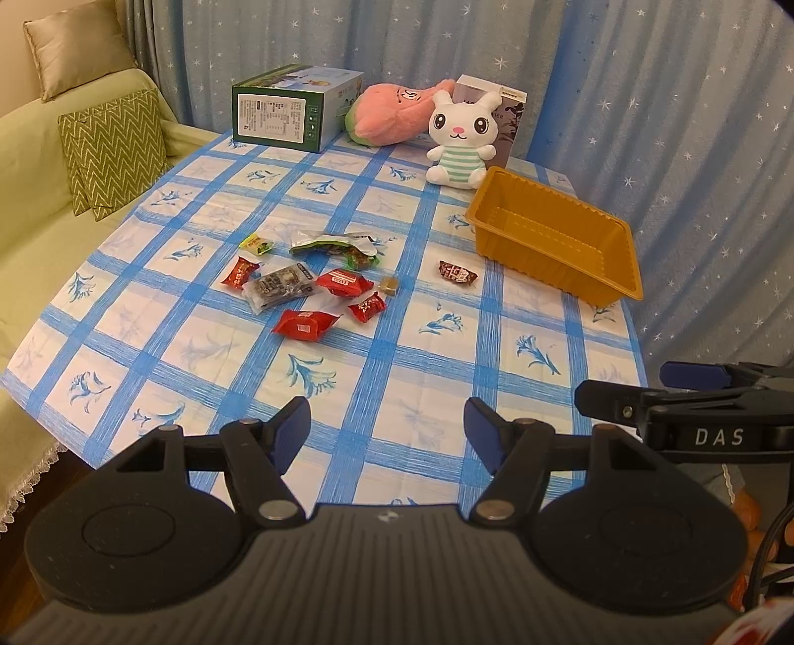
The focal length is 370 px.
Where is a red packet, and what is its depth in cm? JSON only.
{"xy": [301, 325], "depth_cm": 37.6}
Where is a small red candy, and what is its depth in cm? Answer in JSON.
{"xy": [373, 305], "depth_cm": 41.4}
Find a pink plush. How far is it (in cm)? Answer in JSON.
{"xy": [390, 112], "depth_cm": 64.8}
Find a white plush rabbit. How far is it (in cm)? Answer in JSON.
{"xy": [464, 131], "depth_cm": 57.0}
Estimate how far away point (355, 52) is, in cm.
84.9
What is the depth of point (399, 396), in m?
0.363
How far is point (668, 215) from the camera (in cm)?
68.4
